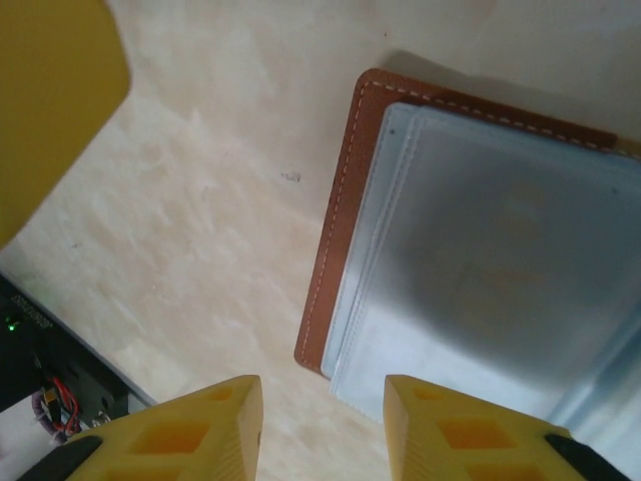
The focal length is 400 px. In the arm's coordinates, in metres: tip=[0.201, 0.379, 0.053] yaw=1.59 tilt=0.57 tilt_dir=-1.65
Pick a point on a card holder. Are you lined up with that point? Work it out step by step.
Card holder: at (336, 200)
Going straight down, the gripper lands at: (373, 334)
Gap right in the picture ≈ -0.016 m
Gap up in the picture ≈ 0.036 m
Picture right, in the arm's axes = (cos(yaw), sin(yaw)) = (cos(1.59), sin(1.59)) = (-0.019, 1.000)
Picture up, in the arm's axes = (-sin(yaw), cos(yaw)) = (-1.000, -0.019)
Move = gap right × picture right + gap up × picture up = -0.016 × (-0.019, 1.000) + 0.036 × (-1.000, -0.019) = (-0.036, -0.017) m
Target = tip + move = (0.201, 0.379) + (-0.036, -0.017) = (0.165, 0.362) m
Length of the move = √((-0.036)² + (-0.017)²) = 0.040 m
Lined up (within 0.02 m)? 0.040 ≥ 0.02, so no
